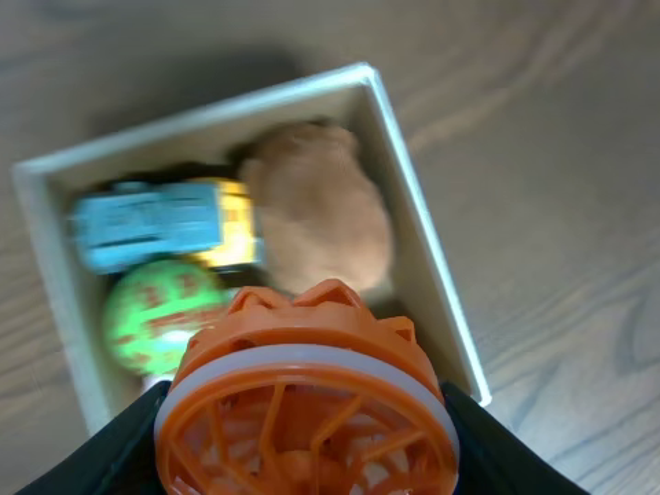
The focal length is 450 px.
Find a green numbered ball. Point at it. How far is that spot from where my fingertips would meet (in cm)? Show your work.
Where the fingertips would meet: pixel (293, 406), depth ~ 9.5 cm
Green numbered ball: pixel (167, 300), depth ~ 23.0 cm
Ahead = object depth - fingertip depth = 23.0 - 9.5 = 13.5 cm
Right of the fingertips ~ -6.6 cm
Down from the fingertips ~ -0.7 cm
Straight-line distance = sqrt(ahead**2 + right**2 + down**2) = sqrt(13.5**2 + (-6.6)**2 + (-0.7)**2) = 15.0 cm
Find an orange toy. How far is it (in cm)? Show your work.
Location: (301, 413)
Opposite edges: (172, 387), (437, 387)
Size in the image = 437 - 172 = 265 px
Actual size ~ 4.4 cm
Depth = focal length * actual size / size in the image = 450 * 4.4 / 265 = 7.5 cm
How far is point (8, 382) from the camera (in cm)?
30.5
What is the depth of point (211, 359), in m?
0.077
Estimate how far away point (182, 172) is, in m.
0.286
